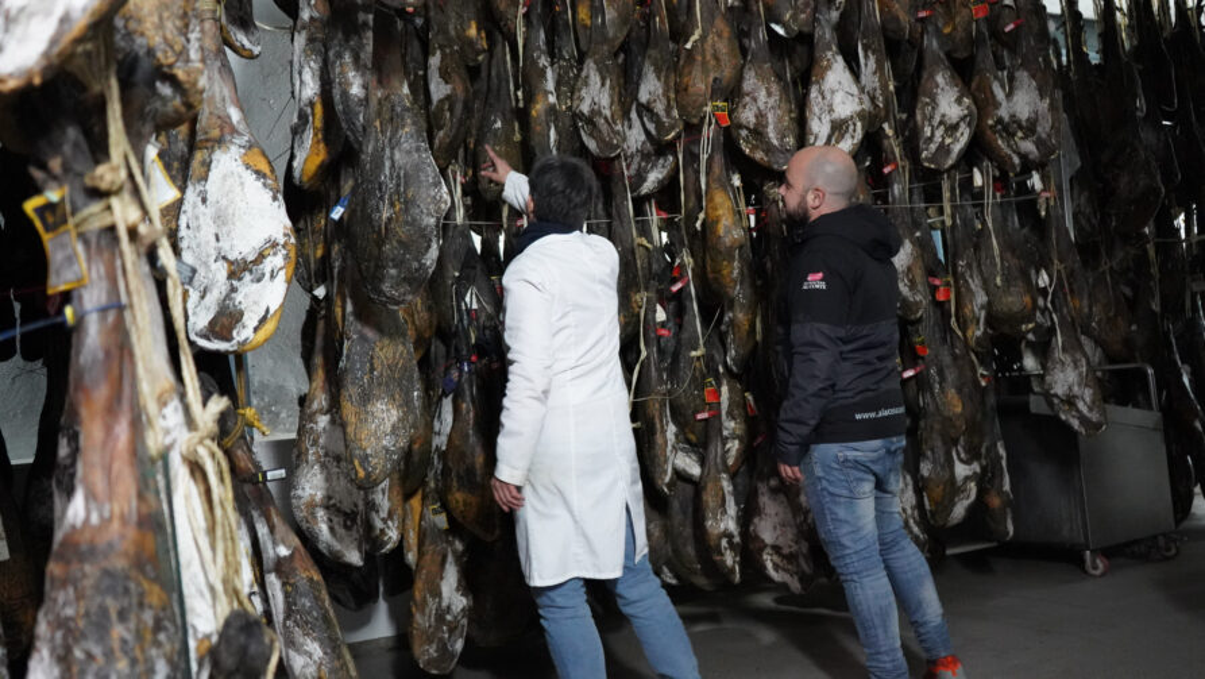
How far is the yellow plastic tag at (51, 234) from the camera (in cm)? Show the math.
Opposite edges: (42, 192), (69, 291)
Real size ≈ 10.2 cm
Size in pixels = √((69 - 42)² + (291 - 192)²) = 103 px
Focal length ≈ 1080 px
Distance = focal length · real size / size in pixels = 1080 · 10.2 / 103 = 107.0 cm
